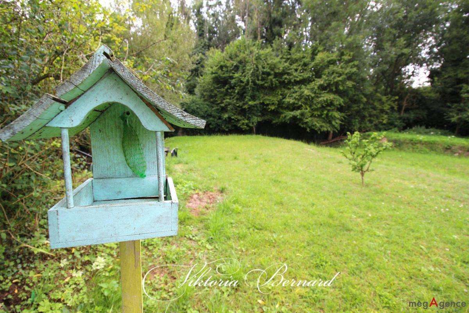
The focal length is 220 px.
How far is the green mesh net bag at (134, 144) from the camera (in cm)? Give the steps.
Opposite edges: (123, 113), (142, 177)
Actual size: about 39.5 cm
Size in the image = sqrt((142 - 123)^2 + (177 - 113)^2) = 67 px
Depth = focal length * actual size / size in the image = 220 * 39.5 / 67 = 129.7 cm
